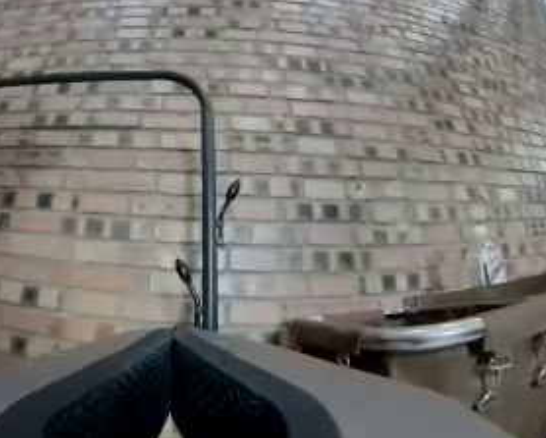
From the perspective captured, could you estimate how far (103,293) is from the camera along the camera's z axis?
1.951ft

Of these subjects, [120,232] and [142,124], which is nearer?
[120,232]

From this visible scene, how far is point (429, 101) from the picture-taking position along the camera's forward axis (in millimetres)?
1030

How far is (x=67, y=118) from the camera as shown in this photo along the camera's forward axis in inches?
26.30

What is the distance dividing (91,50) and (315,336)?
3.315ft

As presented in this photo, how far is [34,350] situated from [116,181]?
0.462 m

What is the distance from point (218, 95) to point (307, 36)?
0.440m

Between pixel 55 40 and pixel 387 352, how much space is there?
3.952 feet

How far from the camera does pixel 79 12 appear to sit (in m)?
0.776

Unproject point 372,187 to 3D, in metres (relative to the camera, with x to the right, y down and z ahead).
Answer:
(0.279, -0.083, 0.856)

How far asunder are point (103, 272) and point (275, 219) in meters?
0.436

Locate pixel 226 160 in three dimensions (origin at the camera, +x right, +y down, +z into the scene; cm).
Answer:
(-11.6, -15.3, 76.1)

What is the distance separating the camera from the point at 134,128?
716 millimetres

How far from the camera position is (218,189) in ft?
2.411

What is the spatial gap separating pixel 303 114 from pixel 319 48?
1.028ft

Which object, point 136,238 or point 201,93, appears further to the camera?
point 136,238

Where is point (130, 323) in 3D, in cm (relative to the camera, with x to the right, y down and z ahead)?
(-30.2, 24.2, 59.8)

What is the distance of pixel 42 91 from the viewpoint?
665mm

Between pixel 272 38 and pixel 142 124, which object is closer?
pixel 142 124

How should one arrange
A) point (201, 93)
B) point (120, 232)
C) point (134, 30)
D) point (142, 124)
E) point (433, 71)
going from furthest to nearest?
point (433, 71)
point (134, 30)
point (142, 124)
point (120, 232)
point (201, 93)

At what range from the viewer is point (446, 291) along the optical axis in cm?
82.3

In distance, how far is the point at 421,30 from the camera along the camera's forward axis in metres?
1.174

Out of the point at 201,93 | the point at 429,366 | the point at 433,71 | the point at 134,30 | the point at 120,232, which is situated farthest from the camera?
the point at 433,71
